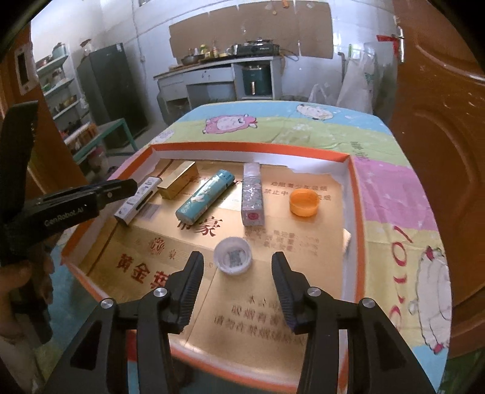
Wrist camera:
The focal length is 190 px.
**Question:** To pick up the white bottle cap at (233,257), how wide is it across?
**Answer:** 1.2 inches

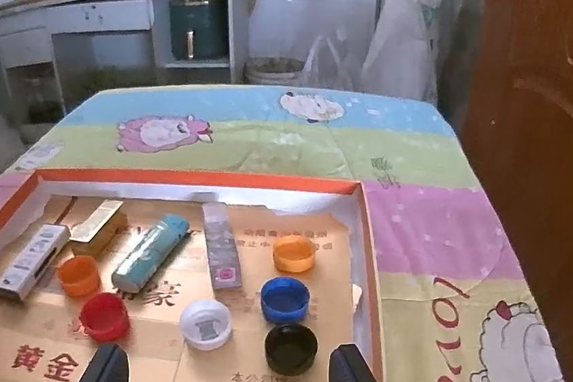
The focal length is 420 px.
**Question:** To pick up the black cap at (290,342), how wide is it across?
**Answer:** 1.2 inches

